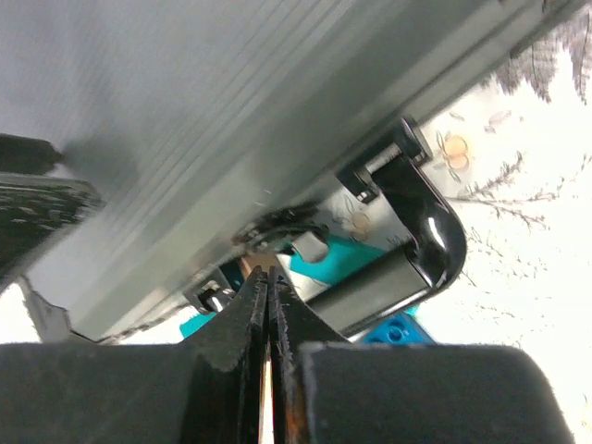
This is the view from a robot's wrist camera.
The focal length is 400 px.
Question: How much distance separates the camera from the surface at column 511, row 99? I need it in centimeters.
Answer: 18.2

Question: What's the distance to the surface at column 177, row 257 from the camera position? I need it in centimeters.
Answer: 17.0

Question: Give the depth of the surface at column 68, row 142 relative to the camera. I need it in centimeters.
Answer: 19.3

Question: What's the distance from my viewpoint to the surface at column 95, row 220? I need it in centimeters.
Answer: 19.0

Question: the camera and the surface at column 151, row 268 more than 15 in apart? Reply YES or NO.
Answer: NO

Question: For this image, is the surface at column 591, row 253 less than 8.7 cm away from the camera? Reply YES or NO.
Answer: NO

